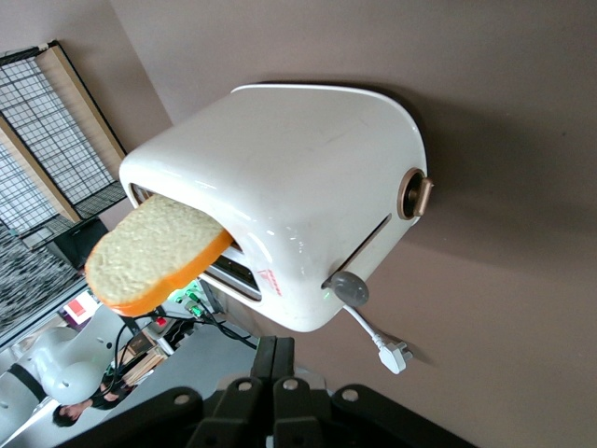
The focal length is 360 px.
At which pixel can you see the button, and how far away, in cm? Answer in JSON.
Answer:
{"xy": [351, 287], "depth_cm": 20.3}

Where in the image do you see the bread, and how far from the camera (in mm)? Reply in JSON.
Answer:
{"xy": [159, 252], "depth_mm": 252}

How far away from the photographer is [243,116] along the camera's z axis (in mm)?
287

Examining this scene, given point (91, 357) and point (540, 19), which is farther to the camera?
point (91, 357)

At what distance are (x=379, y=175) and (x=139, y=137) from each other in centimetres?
56.2

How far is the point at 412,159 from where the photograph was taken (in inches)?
10.38

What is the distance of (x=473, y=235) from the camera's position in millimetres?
310

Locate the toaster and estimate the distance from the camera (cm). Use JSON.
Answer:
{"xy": [279, 186], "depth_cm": 20.7}

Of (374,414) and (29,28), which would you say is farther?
(29,28)

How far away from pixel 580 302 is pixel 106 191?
89.5cm

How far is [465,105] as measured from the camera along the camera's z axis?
0.816ft

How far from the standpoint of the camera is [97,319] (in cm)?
83.2

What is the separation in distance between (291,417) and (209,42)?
0.39 metres

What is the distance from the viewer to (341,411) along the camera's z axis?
0.10 meters

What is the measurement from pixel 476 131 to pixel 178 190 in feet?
0.69

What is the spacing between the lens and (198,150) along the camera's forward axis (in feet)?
0.83

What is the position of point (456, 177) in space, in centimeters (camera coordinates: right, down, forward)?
(12.3, -3.8, 28.7)

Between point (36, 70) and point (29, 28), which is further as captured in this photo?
point (36, 70)

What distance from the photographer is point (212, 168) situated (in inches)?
9.02

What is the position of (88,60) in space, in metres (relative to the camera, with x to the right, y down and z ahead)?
(-0.363, -0.279, 0.602)
